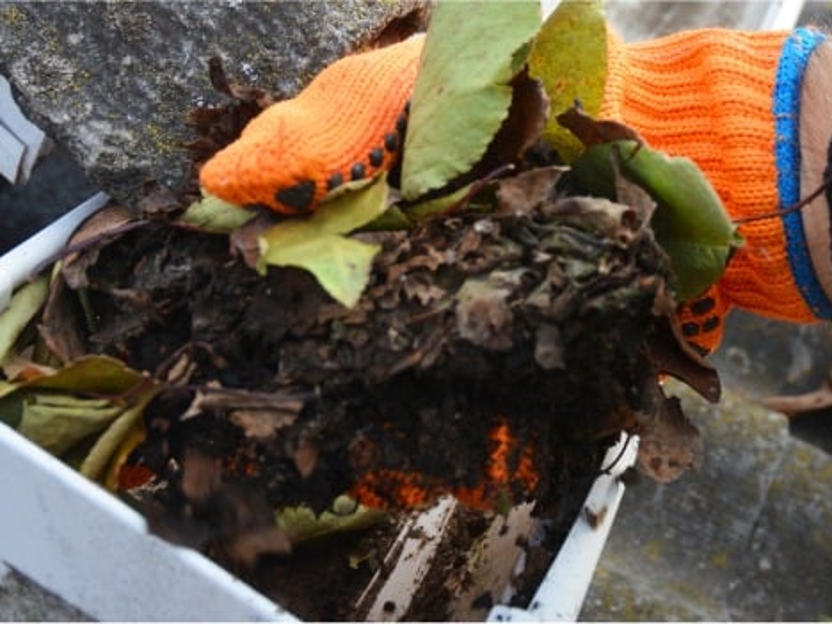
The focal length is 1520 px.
Give the 3D distance separating the orange knit glove seen at column 639, row 93 and the mud clump seen at column 386, row 367. Report lengths in centimeters. Answer: 14.1cm.
Which of the orange knit glove seen at column 639, row 93 and the mud clump seen at column 386, row 367 is at the front, depth-wise? Answer: The mud clump.
i need the depth for the decayed leaf seen at column 674, row 210
Report lengths in centimeters. Answer: 42.7cm.
I'd like the distance from the camera to pixel column 297, row 132. Report lengths in centimeters. Answer: 41.9cm.
